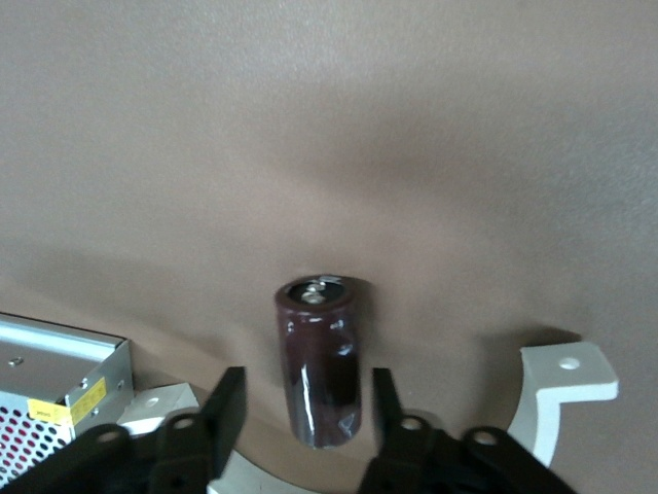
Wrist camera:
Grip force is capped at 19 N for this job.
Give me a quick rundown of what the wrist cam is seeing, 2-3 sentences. A shiny dark brown capacitor sits on a plain tan surface, between the two black gripper fingers. A silver metal box with a perforated side and a yellow label is partly in view at the lower left. There are also white bracket-like pieces with holes near the bottom left and at the right.
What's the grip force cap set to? 19 N
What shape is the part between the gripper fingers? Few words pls A cylinder
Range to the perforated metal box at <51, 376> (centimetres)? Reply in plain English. That's 16.7 centimeters.
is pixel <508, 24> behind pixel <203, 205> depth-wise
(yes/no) No
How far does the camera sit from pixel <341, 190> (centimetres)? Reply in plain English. The camera is 14.5 centimeters from pixel <341, 190>.
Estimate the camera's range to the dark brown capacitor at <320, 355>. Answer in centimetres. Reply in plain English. About 13.7 centimeters from the camera.
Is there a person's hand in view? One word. No
